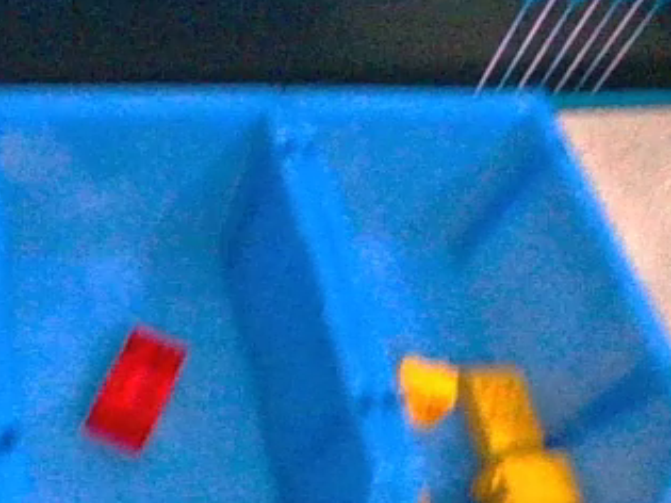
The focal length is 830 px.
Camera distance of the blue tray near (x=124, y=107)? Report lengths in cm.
Approximately 39.0 cm.
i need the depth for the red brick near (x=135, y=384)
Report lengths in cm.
Roughly 40.1 cm from the viewpoint.
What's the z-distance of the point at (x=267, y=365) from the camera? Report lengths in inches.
The camera is 16.9 in from the point at (x=267, y=365).
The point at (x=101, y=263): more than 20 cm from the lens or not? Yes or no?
yes
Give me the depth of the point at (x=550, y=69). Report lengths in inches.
It's about 26.4 in away.
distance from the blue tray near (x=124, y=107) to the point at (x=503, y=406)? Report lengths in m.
I get 0.258 m.
